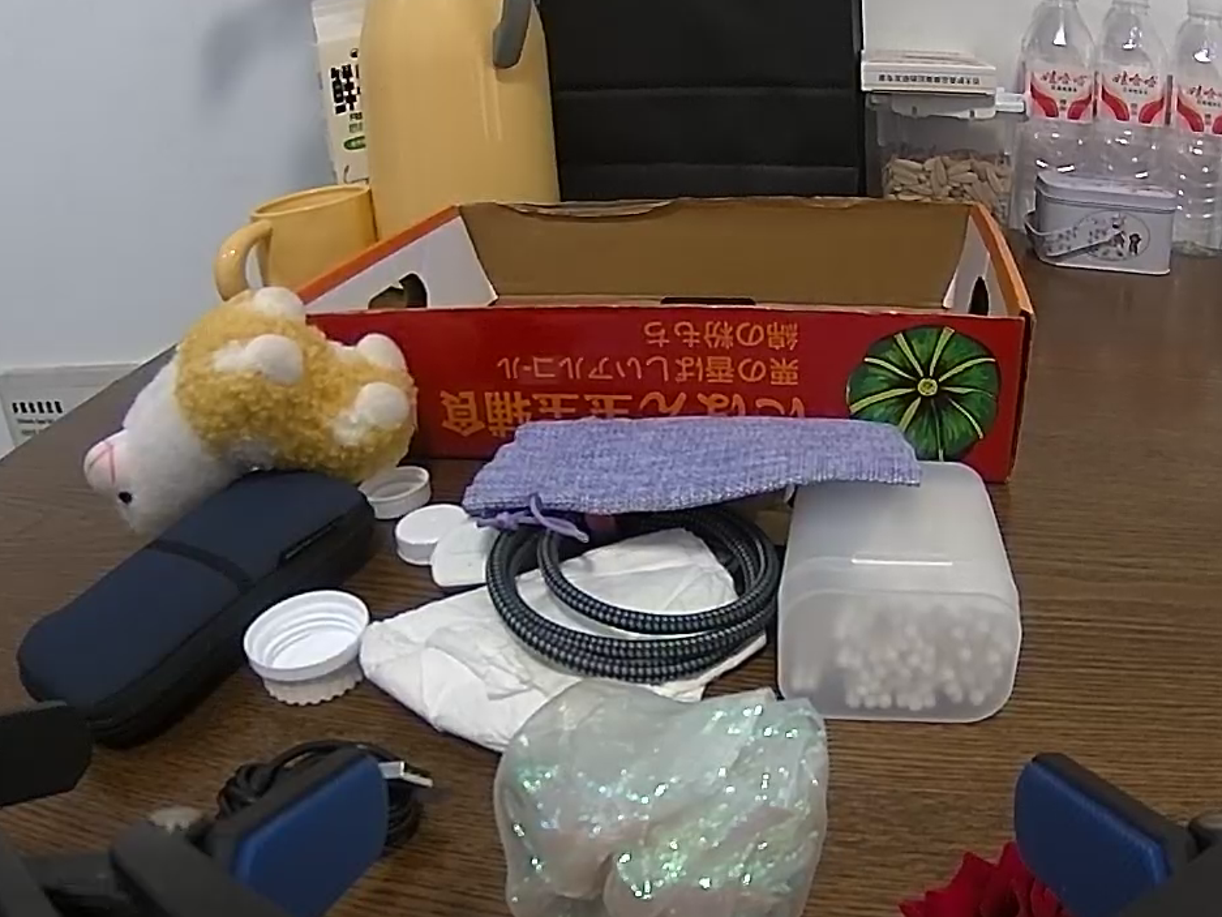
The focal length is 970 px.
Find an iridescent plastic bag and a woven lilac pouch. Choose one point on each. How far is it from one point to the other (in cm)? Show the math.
Iridescent plastic bag: at (661, 828), depth ≈ 17.5 cm
Woven lilac pouch: at (560, 463), depth ≈ 31.9 cm
Difference across the image ≈ 8.7 cm
Depth difference = 31.9 - 17.5 = 14.4 cm
Straight-line distance = sqrt(difference across the image^2 + depth difference^2) = sqrt(8.7^2 + 14.4^2) = 16.8 cm
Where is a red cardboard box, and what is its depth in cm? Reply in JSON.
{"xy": [849, 339], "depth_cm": 35.5}
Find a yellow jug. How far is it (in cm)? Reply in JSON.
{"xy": [451, 33], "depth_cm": 57.6}
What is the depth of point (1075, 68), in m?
0.690
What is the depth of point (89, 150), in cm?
94.6
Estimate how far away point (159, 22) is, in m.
0.851
